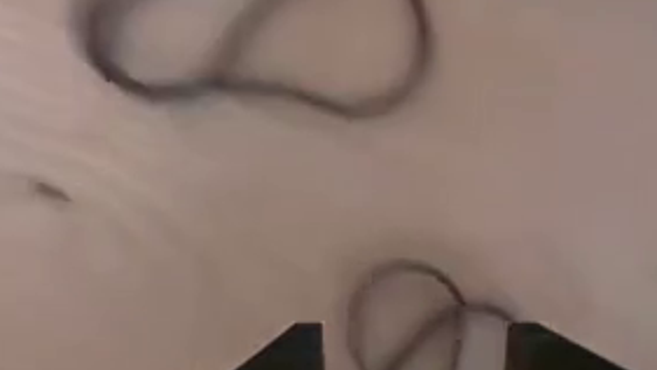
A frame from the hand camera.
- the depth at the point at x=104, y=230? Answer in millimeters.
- 172 millimeters
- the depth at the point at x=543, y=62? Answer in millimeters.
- 181 millimeters
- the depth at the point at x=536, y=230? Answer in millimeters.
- 180 millimeters
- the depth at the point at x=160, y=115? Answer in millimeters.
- 173 millimeters
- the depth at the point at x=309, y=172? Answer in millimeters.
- 176 millimeters
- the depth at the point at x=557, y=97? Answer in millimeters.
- 181 millimeters
